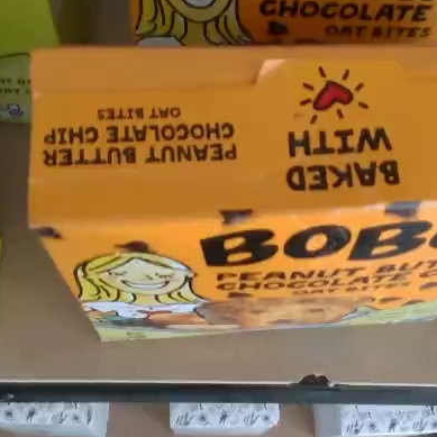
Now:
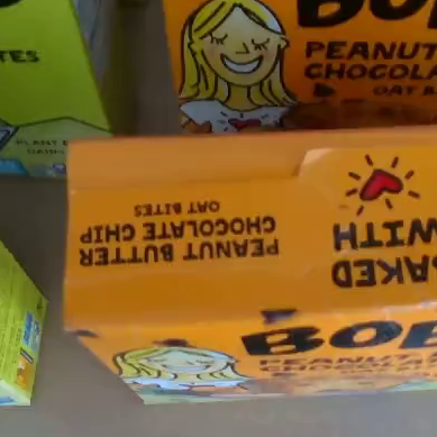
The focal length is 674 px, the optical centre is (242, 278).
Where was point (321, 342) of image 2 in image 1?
[276, 249]
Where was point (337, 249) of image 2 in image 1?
[292, 155]
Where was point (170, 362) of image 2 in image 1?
[130, 276]
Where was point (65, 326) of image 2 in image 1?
[30, 223]
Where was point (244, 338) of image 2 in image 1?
[203, 243]
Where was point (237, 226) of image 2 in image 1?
[197, 131]
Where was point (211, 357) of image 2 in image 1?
[171, 269]
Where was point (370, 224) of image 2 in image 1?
[322, 132]
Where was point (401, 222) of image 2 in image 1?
[351, 131]
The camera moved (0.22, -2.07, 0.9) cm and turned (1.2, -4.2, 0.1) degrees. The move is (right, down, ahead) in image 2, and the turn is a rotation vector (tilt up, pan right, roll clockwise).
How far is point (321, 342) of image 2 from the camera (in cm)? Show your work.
In image 1: (276, 249)
Lens distortion: small
With the camera's turn undone = (276, 249) rotated by (-1.2, 4.2, -0.1) degrees = (326, 263)
Shift in y = 263 − 342 = -79 px
Pixels from centre = 263 − 278 = -15 px
Depth = (focal length × move down − pixels from centre × move ahead) / shift = (674 × (-2.07) − (-15) × 0.9) / (-79) = (-1395.18 − (-13.5)) / (-79) = -1381.68 / (-79) = 17.5 cm
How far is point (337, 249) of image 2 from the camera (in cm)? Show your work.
In image 1: (292, 155)
Lens distortion: small
With the camera's turn undone = (292, 155) rotated by (-1.2, 4.2, -0.1) degrees = (342, 168)
Shift in y = 168 − 249 = -81 px
Pixels from centre = 168 − 278 = -110 px
Depth = (focal length × move down − pixels from centre × move ahead) / shift = (674 × (-2.07) − (-110) × 0.9) / (-81) = (-1395.18 − (-99)) / (-81) = -1296.18 / (-81) = 16.0 cm
